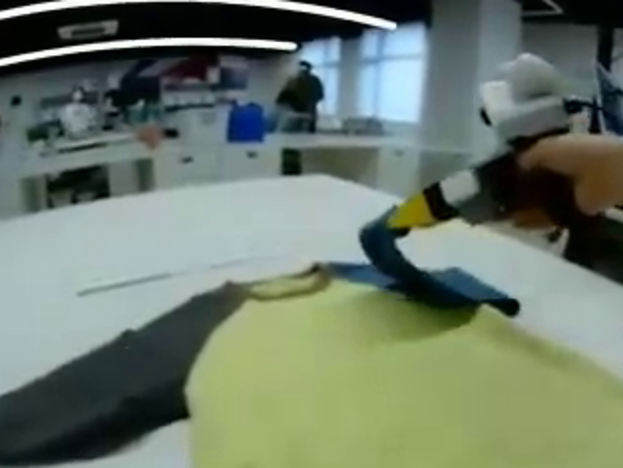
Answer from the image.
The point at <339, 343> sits 382 millimeters from the camera.
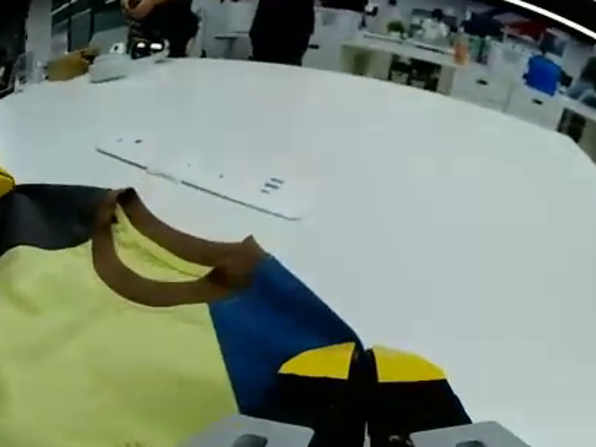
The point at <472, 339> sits 145 millimeters from the camera.
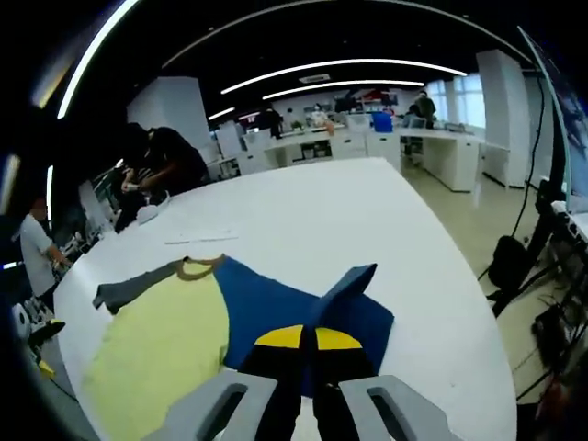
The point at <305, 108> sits 4310 millimeters from the camera.
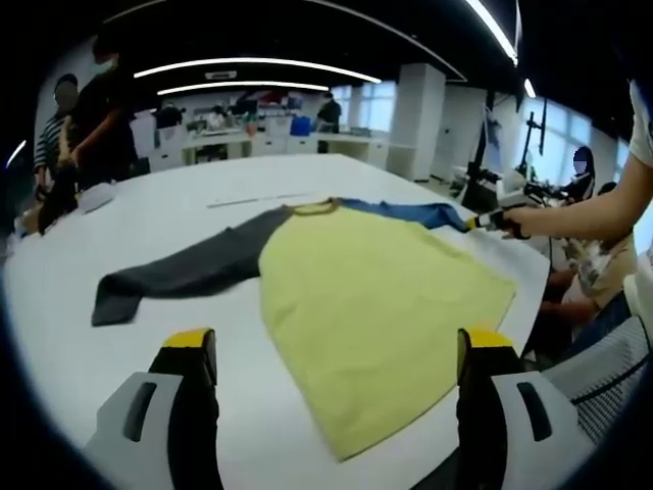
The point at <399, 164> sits 3995 millimeters from the camera.
